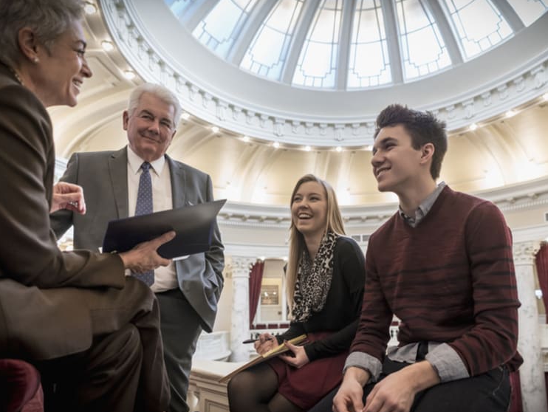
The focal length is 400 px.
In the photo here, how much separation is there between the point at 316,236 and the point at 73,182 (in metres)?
1.33

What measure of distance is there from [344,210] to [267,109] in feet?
11.9

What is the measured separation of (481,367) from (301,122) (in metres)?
10.4

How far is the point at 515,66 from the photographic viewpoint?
9.30m

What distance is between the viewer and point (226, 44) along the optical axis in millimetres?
10909

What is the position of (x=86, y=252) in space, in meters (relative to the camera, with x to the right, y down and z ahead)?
(-0.55, 0.14, 1.16)

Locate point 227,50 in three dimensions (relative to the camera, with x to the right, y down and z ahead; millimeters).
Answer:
(-1293, -4288, 10956)

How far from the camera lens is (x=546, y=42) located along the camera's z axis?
28.6ft

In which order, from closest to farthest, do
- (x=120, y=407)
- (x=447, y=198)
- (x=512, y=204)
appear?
(x=120, y=407) → (x=447, y=198) → (x=512, y=204)

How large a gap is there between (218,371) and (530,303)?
9.19m

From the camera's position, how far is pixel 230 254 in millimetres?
11199

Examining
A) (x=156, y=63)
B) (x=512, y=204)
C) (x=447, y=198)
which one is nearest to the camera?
(x=447, y=198)

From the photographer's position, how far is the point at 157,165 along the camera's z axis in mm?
2115

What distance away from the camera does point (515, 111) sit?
9.05 meters

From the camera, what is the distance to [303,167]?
1228 centimetres

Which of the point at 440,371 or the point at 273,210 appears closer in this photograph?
the point at 440,371

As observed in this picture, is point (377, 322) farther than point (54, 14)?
Yes

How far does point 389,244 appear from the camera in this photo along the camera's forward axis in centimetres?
172

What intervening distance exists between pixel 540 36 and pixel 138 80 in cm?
866

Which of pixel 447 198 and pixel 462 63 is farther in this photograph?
pixel 462 63

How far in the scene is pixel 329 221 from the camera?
2.34m

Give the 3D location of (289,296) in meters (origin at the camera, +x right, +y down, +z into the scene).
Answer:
(0.09, 0.52, 2.30)

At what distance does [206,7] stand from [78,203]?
30.8ft
